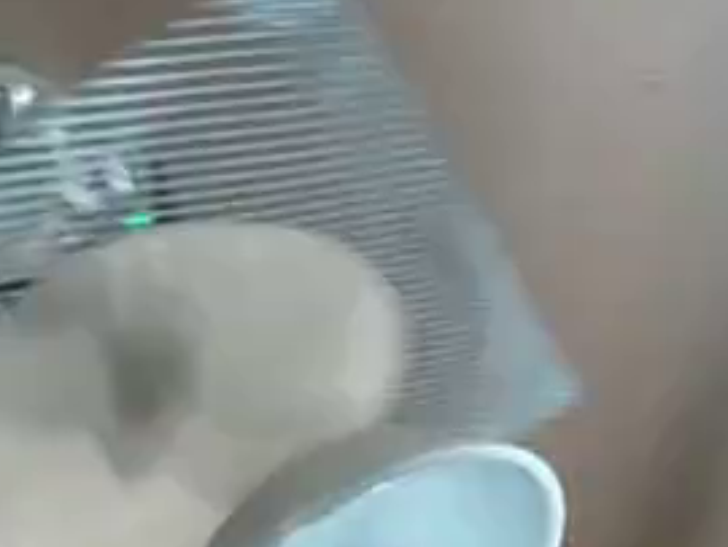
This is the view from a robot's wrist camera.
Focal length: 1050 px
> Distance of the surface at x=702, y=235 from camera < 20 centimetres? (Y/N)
N
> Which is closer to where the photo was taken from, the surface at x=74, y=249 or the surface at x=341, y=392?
Looks like the surface at x=74, y=249.
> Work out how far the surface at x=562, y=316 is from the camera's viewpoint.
Roughly 43.2 centimetres from the viewpoint.
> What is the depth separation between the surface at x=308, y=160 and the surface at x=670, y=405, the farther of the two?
My estimate is 36.1 centimetres.
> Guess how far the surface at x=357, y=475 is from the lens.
About 13.7 centimetres.
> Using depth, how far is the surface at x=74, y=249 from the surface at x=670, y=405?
Roughly 41.7 centimetres.
